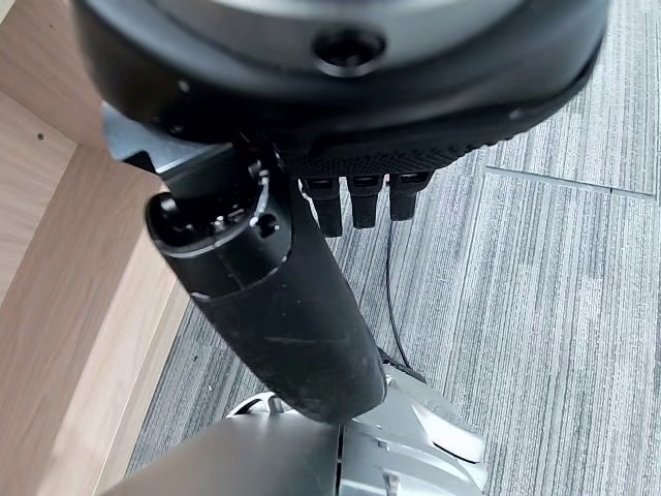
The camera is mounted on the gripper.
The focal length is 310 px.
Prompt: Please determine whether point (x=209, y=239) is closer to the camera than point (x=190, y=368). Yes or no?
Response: Yes.

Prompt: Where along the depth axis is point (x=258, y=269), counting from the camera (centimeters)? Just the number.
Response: 7.0

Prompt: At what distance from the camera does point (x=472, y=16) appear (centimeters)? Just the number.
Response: 4.2

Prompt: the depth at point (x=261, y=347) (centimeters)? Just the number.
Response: 8.5

